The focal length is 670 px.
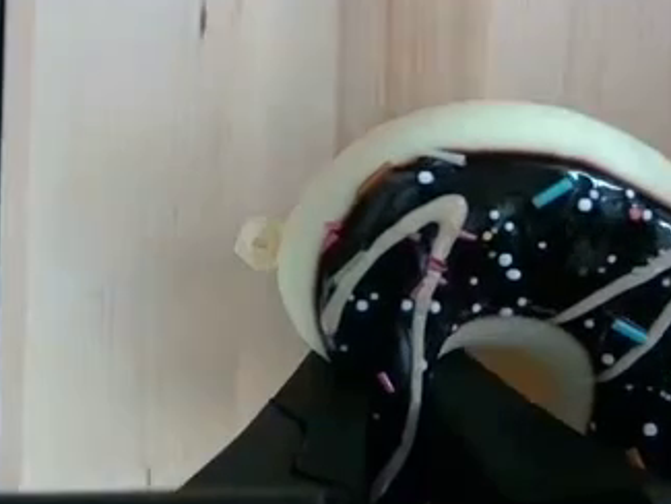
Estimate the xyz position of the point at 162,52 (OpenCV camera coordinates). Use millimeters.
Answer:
(-34, -39, 130)

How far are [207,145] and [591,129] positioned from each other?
0.072 m

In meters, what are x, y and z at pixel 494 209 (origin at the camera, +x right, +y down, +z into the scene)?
(0.019, -0.005, 0.080)

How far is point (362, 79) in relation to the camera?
0.125 meters

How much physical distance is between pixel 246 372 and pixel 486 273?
6.5 cm

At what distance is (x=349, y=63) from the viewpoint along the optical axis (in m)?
0.125

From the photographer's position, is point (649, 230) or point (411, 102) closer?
point (649, 230)

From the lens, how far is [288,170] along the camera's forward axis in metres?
0.128

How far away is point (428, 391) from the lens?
8.0cm

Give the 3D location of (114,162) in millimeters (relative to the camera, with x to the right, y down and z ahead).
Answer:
(-44, -18, 133)

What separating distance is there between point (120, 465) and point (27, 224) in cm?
5.3

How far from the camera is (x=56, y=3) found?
0.133m

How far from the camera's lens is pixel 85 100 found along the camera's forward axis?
0.437ft

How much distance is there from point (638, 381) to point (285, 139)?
7.5 centimetres

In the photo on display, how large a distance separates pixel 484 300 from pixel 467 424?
0.018 meters

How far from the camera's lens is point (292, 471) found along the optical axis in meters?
0.061

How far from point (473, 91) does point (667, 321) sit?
57mm

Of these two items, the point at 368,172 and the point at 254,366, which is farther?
the point at 254,366

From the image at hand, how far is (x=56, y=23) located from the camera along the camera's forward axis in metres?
0.133

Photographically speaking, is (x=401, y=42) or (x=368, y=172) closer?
(x=368, y=172)

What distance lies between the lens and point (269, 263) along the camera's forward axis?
129 mm
